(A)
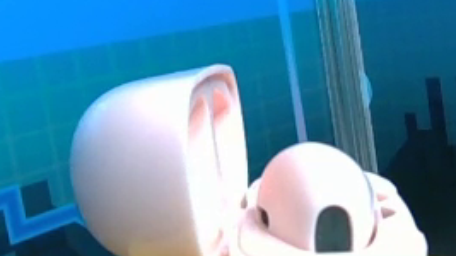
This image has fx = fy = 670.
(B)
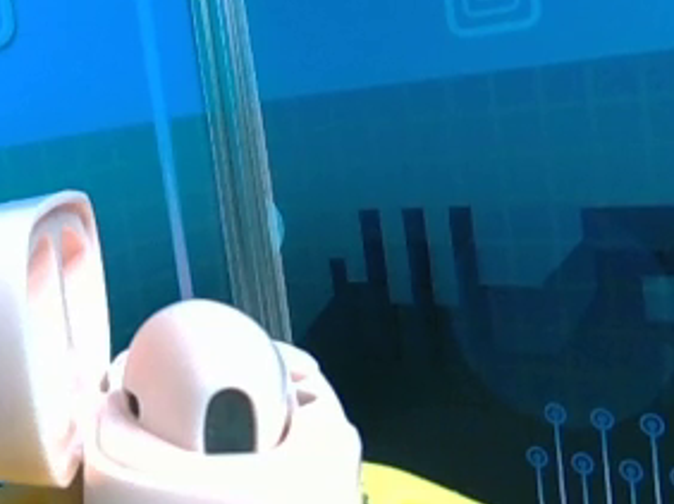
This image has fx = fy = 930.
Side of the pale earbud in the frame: left.
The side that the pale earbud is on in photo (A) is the right.
